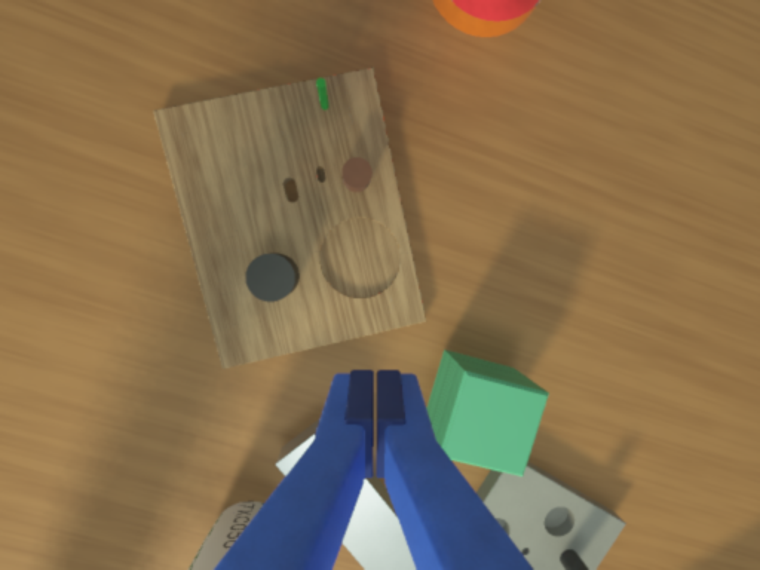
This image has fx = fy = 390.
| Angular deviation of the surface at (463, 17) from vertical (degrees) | 0 |
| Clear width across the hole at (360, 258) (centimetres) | 4 |
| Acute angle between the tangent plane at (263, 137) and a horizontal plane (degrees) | 0 |
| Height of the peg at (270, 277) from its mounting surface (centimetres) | 2 |
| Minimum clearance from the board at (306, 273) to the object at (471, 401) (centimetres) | 2 |
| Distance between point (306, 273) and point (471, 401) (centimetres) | 11 |
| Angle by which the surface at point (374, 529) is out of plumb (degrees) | 90 |
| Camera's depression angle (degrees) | 83 |
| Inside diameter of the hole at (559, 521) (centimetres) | 2 |
